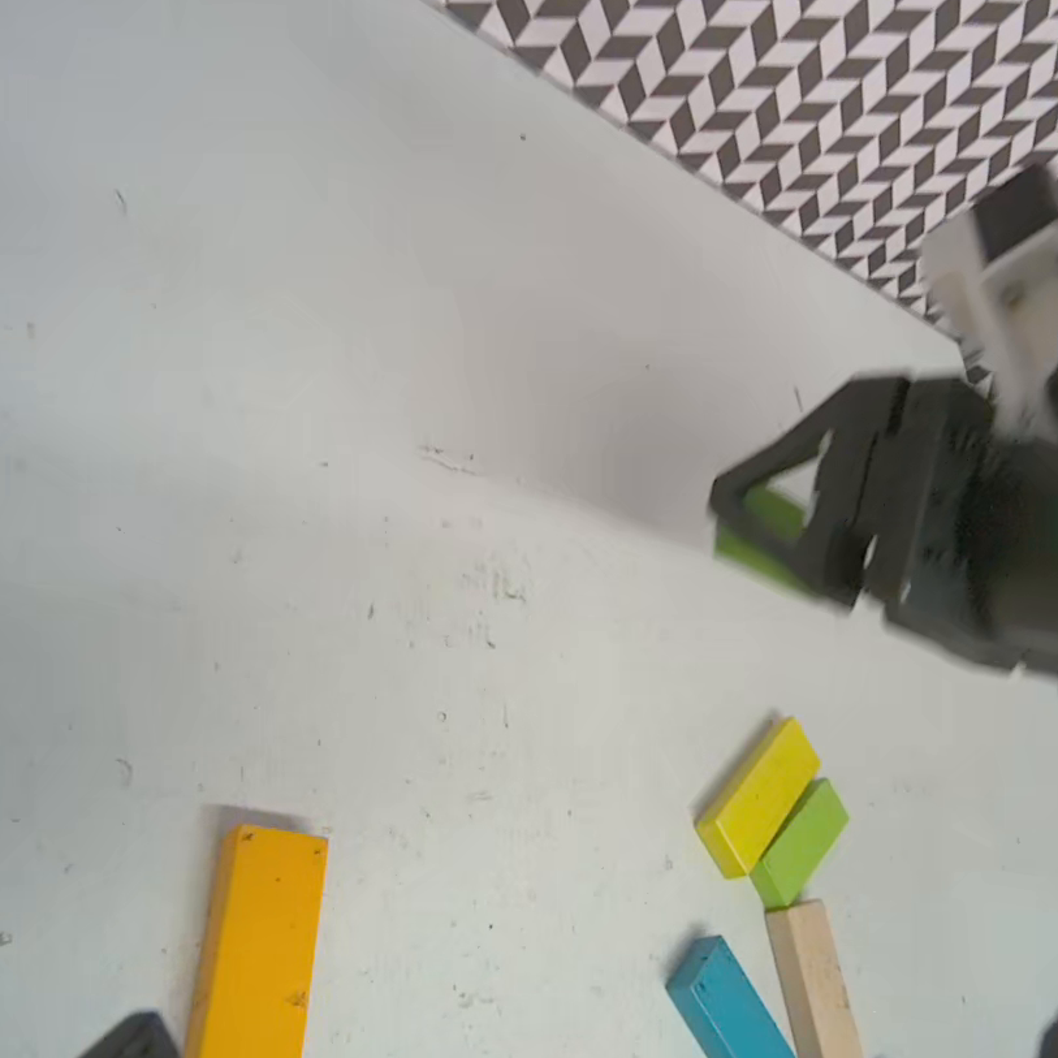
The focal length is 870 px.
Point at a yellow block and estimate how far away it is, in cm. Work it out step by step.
Location: (264, 905)
Endpoints: (193, 1013), (304, 1027)
Apparent size = √((304 − 193)² + (1027 − 1013)²) = 112 px
Physical size ≈ 3.1 cm
Depth = focal length × physical size ÷ apparent size = 870 × 3.1 ÷ 112 = 24.1 cm
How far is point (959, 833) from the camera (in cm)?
54.7
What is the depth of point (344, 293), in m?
0.386
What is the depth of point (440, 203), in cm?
45.4
